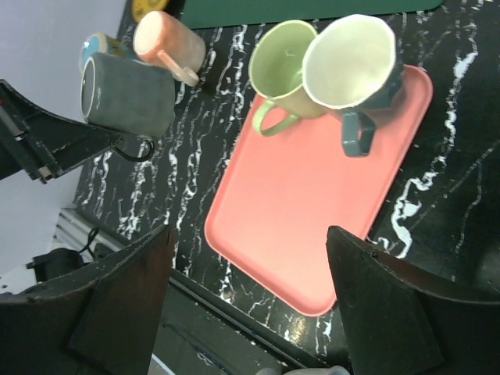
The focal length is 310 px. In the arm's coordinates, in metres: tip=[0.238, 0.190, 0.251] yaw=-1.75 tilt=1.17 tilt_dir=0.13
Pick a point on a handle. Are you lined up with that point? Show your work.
Handle: at (184, 74)
Spot straight below the gripper: (375, 241)
Gap right in the image ≈ -0.272 m
Gap up in the image ≈ 0.282 m
Image right, in the arm's axes = (cos(yaw), sin(yaw)) = (cos(-1.75), sin(-1.75)) = (-0.178, -0.984)
Image up, in the arm's axes = (-sin(yaw), cos(yaw)) = (0.984, -0.178)
Move = gap right · image right + gap up · image up = -0.272 · (-0.178, -0.984) + 0.282 · (0.984, -0.178) = (0.326, 0.217) m
New position = tip + move = (0.238, 0.190) + (0.326, 0.217) = (0.564, 0.407) m
Length of the move = √(0.326² + 0.217²) = 0.392 m
Lined up (within 0.02 m)? 0.392 ≥ 0.02, so no
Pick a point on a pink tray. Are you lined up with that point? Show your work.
Pink tray: at (291, 183)
Spot straight below the gripper: (375, 241)
Gap right in the image ≈ -0.099 m
Gap up in the image ≈ 0.078 m
Image right, in the arm's axes = (cos(yaw), sin(yaw)) = (cos(-1.75), sin(-1.75)) = (-0.178, -0.984)
Image up, in the arm's axes = (-sin(yaw), cos(yaw)) = (0.984, -0.178)
Move = gap right · image right + gap up · image up = -0.099 · (-0.178, -0.984) + 0.078 · (0.984, -0.178) = (0.094, 0.084) m
New position = tip + move = (0.238, 0.190) + (0.094, 0.084) = (0.332, 0.274) m
Length of the move = √(0.094² + 0.084²) = 0.126 m
Lined up (within 0.02 m)? 0.126 ≥ 0.02, so no
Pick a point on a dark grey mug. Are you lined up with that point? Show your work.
Dark grey mug: at (127, 94)
Spot straight below the gripper: (375, 241)
Gap right in the image ≈ -0.202 m
Gap up in the image ≈ 0.162 m
Image right, in the arm's axes = (cos(yaw), sin(yaw)) = (cos(-1.75), sin(-1.75)) = (-0.178, -0.984)
Image up, in the arm's axes = (-sin(yaw), cos(yaw)) = (0.984, -0.178)
Move = gap right · image right + gap up · image up = -0.202 · (-0.178, -0.984) + 0.162 · (0.984, -0.178) = (0.195, 0.170) m
New position = tip + move = (0.238, 0.190) + (0.195, 0.170) = (0.433, 0.360) m
Length of the move = √(0.195² + 0.170²) = 0.259 m
Lined up (within 0.02 m)? 0.259 ≥ 0.02, so no
